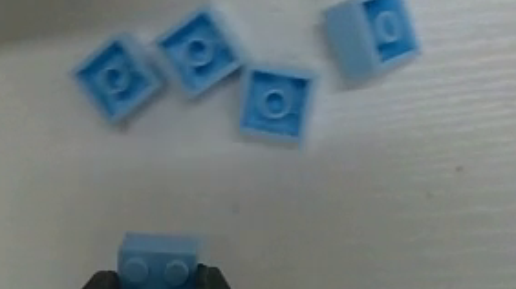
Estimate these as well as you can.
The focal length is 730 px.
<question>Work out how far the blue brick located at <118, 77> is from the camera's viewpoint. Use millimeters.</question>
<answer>About 169 mm.</answer>
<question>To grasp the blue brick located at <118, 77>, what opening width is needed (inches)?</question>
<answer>About 0.7 in.</answer>
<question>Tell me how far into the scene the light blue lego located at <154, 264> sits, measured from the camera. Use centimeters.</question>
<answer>About 14.6 cm.</answer>
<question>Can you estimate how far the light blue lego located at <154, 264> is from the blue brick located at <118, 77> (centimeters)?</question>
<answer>About 4.8 cm.</answer>
